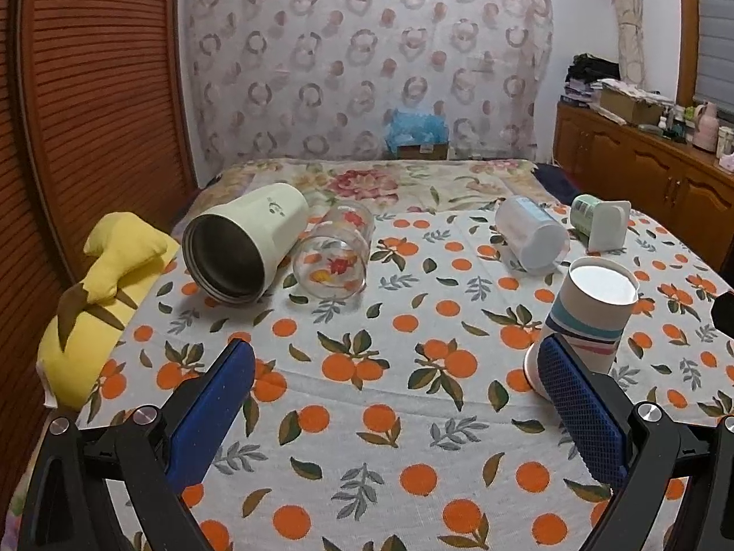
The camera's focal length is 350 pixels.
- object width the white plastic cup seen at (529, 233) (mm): 56
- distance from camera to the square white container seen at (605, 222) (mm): 371
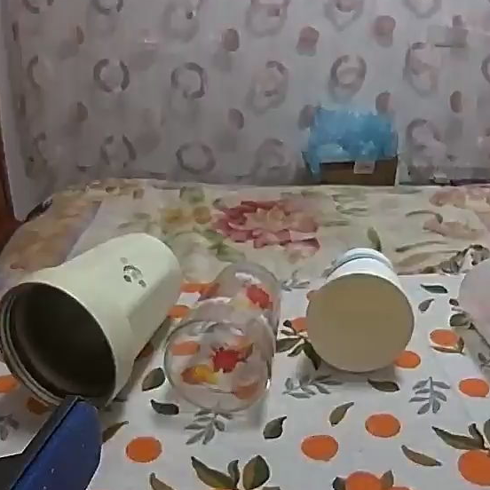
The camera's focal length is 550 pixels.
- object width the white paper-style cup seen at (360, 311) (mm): 71
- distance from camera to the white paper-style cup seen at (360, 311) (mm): 349
